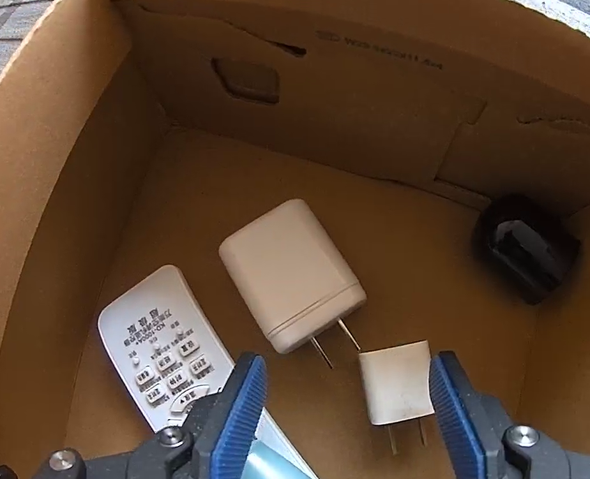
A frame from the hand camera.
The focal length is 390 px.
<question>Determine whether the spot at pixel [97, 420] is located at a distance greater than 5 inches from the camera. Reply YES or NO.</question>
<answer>YES</answer>
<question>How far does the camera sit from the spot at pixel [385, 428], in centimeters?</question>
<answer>about 15.2 centimeters</answer>
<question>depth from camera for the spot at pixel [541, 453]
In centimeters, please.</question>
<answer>about 6.0 centimeters</answer>
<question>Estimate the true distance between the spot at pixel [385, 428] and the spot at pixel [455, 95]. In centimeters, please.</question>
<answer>about 13.5 centimeters</answer>
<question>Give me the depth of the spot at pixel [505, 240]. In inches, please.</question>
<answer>about 5.6 inches</answer>
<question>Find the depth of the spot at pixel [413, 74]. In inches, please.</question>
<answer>about 4.4 inches</answer>
